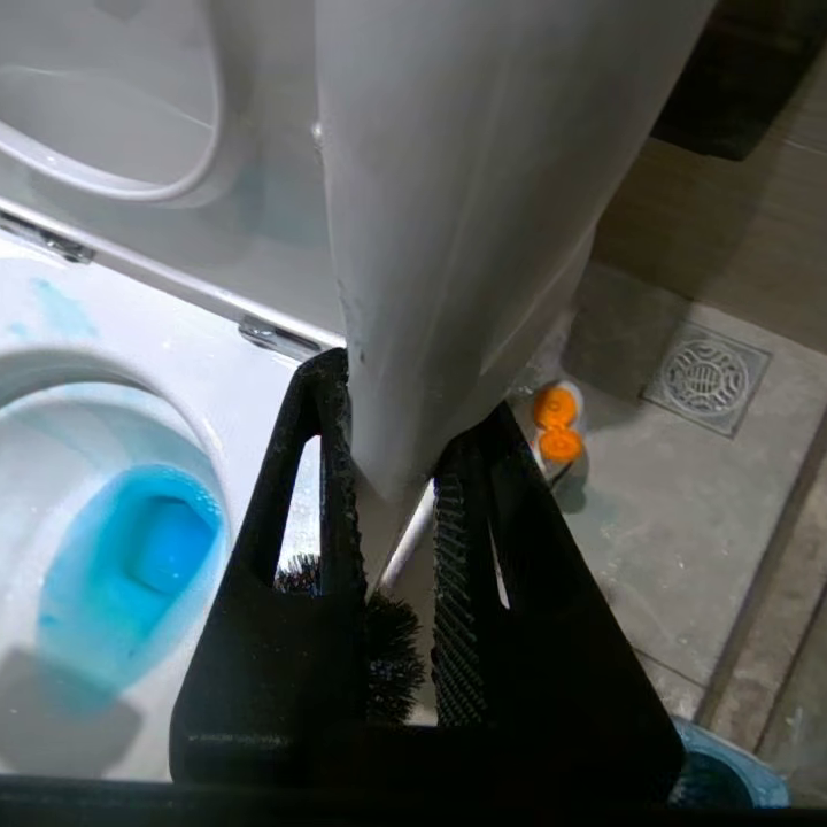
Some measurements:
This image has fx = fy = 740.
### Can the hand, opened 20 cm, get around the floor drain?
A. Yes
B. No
A

